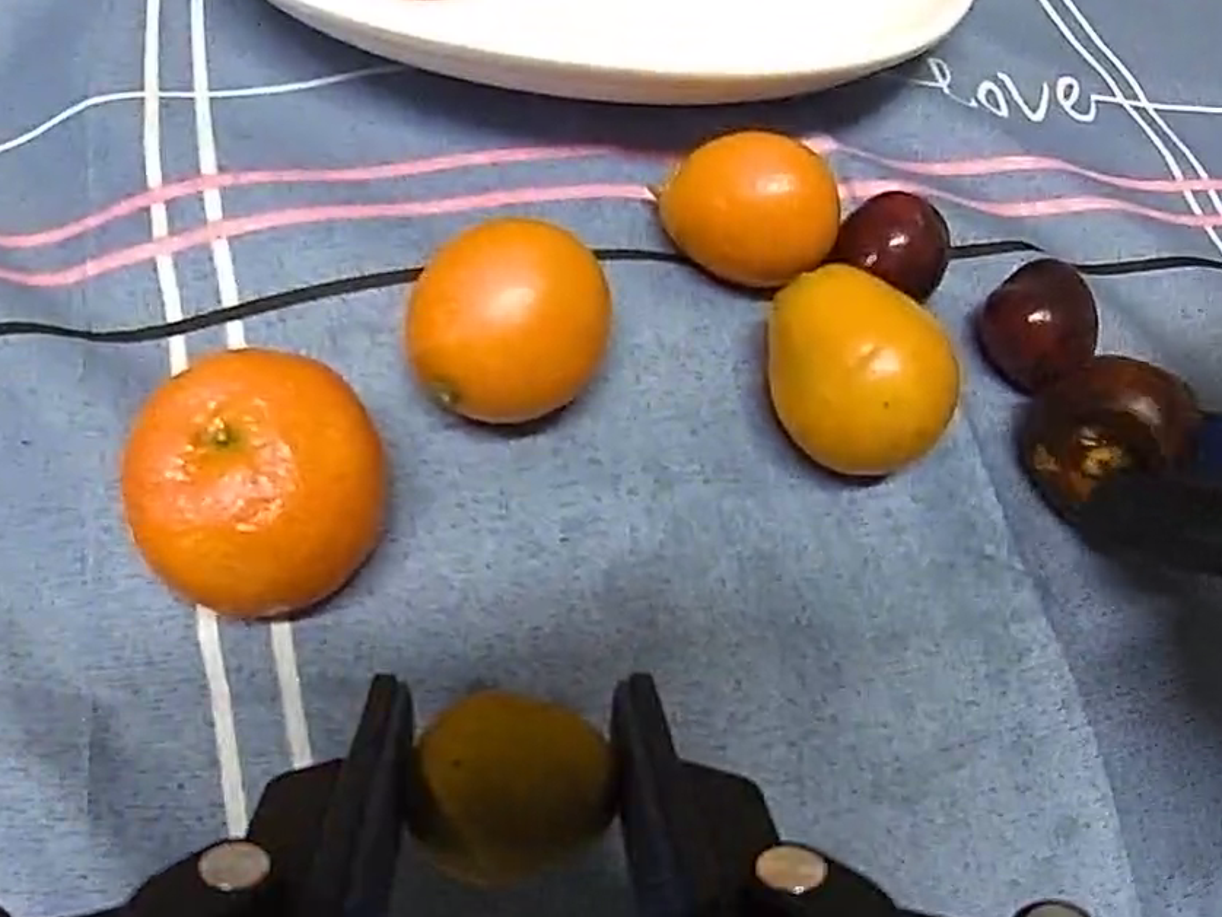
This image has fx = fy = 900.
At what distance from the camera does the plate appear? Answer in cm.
approx. 23.3cm
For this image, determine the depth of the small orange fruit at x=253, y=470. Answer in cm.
approx. 13.5cm
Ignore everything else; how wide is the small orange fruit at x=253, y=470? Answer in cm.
approx. 4.4cm
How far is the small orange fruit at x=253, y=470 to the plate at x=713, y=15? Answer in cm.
approx. 19.3cm
